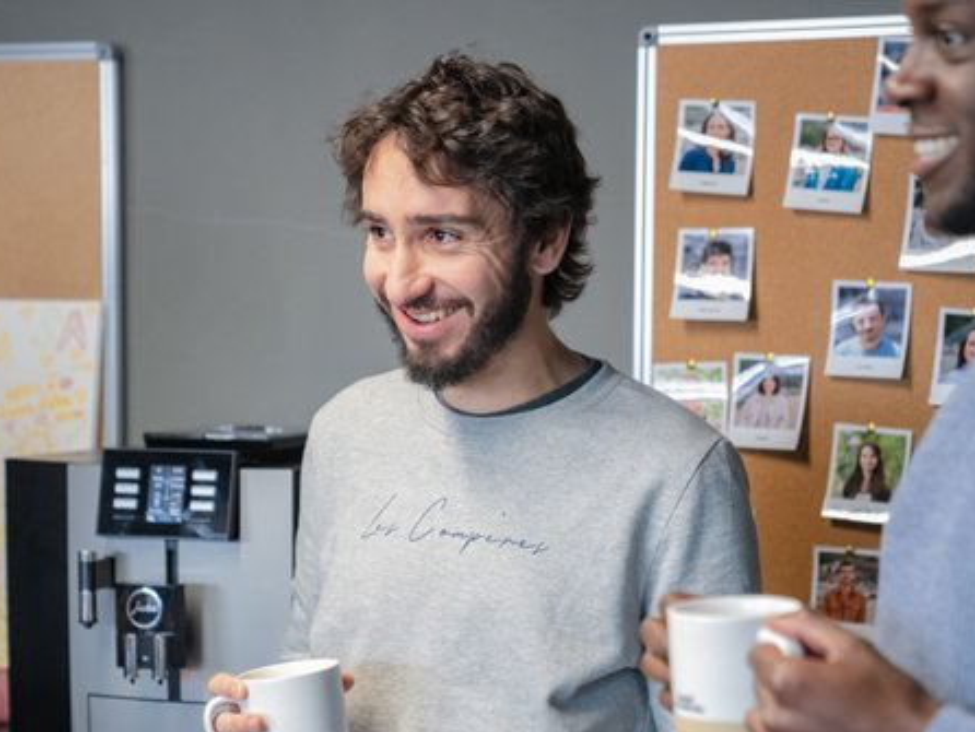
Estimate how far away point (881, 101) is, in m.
2.336
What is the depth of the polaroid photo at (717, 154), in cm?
240.2
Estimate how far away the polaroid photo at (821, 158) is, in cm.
235.5
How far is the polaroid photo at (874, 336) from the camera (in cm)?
234.8
